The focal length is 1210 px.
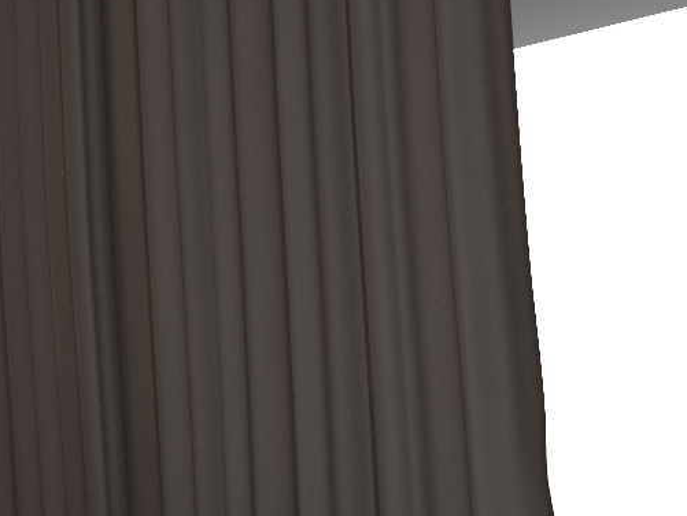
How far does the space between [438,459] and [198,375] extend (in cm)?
35

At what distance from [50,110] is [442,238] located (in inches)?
26.4

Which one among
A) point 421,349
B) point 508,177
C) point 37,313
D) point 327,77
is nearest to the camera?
point 508,177

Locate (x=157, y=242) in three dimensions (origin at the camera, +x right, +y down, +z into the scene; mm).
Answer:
(-220, -18, 1430)

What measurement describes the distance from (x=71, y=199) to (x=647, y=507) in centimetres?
465

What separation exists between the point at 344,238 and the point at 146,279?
32cm

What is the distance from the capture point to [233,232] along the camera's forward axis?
134cm

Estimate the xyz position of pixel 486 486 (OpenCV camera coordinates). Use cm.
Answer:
(13, 21, 109)

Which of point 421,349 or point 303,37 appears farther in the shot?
point 303,37

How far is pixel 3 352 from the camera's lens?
5.52 ft

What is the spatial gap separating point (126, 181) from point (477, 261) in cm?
56

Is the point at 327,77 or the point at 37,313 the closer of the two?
the point at 327,77

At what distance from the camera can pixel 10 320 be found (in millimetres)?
1658

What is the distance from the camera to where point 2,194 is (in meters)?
1.67

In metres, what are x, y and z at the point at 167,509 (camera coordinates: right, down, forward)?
(-0.21, 0.29, 1.40)

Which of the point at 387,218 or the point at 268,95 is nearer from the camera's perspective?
the point at 387,218

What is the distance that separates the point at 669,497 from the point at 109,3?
16.5ft

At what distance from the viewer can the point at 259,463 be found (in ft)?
4.25

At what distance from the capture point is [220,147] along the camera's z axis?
135 cm

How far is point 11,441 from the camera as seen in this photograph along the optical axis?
1.67 m

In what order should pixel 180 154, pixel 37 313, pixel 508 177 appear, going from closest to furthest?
pixel 508 177 < pixel 180 154 < pixel 37 313

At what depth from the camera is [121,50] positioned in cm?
151

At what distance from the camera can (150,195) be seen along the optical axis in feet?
4.71
